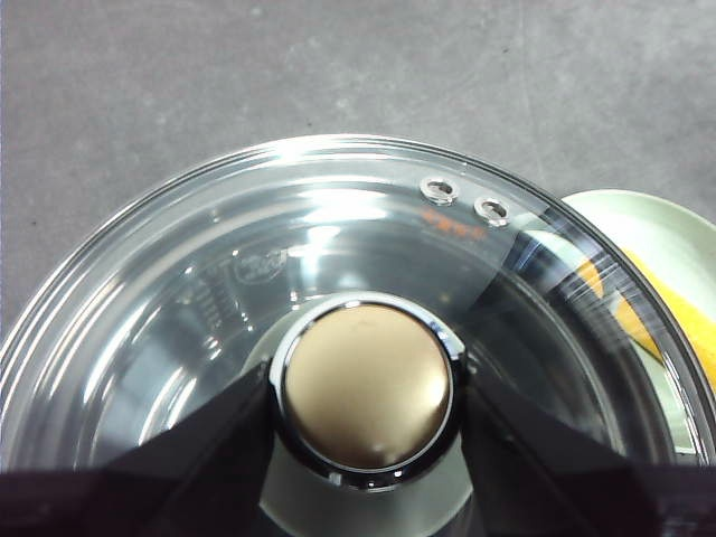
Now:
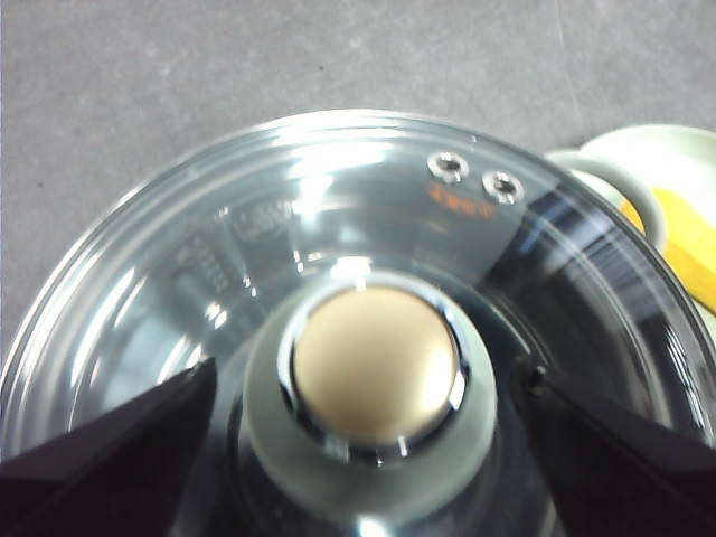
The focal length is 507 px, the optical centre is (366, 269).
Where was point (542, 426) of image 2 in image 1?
on the gripper
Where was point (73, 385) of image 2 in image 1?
[77, 411]
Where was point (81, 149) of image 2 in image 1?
[76, 190]
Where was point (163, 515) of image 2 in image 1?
on the gripper
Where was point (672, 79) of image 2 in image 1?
[626, 148]
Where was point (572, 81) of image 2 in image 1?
[537, 146]
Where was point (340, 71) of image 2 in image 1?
[327, 128]
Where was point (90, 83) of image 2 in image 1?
[88, 128]
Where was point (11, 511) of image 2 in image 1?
on the gripper
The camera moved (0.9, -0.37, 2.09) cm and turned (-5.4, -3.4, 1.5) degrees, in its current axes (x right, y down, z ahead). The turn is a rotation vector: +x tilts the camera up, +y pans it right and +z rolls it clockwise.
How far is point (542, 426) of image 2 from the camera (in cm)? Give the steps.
Match in image 1: it moves with the camera, so can't triangulate
Estimated depth: about 11.7 cm
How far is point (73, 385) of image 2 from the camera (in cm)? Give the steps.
Match in image 1: (77, 411)
Lens distortion: small
With the camera's turn undone = (77, 411) rotated by (5.4, 3.4, -1.5) degrees = (124, 364)
Shift in x = 124 - 73 = 51 px
Pixels from centre = 124 - 366 = -242 px
Depth = (focal length * move right - pixels from centre * move ahead) / shift = (507 * 0.9 - (-242) * 2.09) / 51 = (456.3 - (-505.78)) / 51 = 962.08 / 51 = 18.9 cm
